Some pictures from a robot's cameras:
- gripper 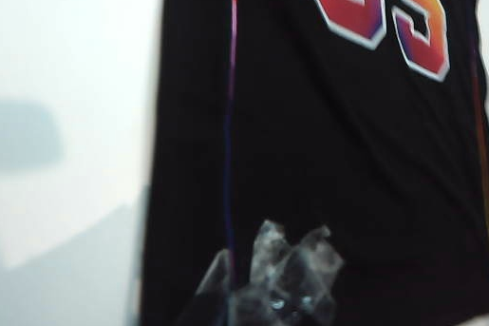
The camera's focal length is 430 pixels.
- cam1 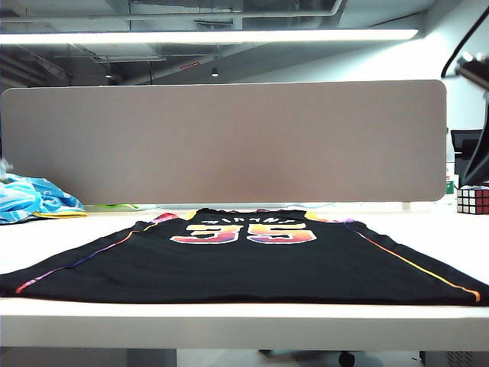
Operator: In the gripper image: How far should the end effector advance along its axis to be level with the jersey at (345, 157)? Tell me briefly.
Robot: Looks like 17.4 centimetres.
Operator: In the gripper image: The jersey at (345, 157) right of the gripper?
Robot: yep
